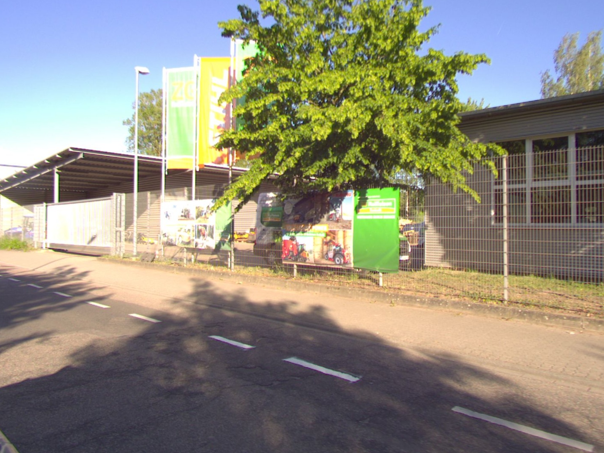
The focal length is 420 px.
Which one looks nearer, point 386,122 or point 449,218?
point 386,122

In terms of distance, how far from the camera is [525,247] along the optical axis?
1094 cm

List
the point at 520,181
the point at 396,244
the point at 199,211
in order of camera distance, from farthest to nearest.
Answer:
the point at 199,211 > the point at 520,181 > the point at 396,244

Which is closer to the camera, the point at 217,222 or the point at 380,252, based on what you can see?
the point at 380,252

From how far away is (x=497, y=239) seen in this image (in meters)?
11.5

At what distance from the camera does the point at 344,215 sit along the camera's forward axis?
942 cm

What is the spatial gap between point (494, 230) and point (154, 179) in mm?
28306

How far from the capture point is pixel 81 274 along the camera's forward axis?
15.0 meters

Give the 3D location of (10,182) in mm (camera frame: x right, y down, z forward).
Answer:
(-23314, -3433, 34692)

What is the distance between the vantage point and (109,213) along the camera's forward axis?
61.4 ft

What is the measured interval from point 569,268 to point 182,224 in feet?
36.8

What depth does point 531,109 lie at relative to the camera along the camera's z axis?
10.4 m

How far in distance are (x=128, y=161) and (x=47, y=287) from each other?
17479 mm

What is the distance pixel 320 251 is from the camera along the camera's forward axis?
9880mm

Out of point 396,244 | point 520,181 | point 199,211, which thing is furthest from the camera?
point 199,211

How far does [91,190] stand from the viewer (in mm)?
40949

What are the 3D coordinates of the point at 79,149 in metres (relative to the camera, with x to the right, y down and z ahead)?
(-12.83, -4.34, 24.81)

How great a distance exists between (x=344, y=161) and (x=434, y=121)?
1934mm

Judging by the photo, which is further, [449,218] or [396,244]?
[449,218]

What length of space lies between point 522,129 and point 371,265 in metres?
5.88

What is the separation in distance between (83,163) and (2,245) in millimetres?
7388

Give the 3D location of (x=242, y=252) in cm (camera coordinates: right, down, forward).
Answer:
(-167, 71, 1198)

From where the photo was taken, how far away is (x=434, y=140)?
8.81m
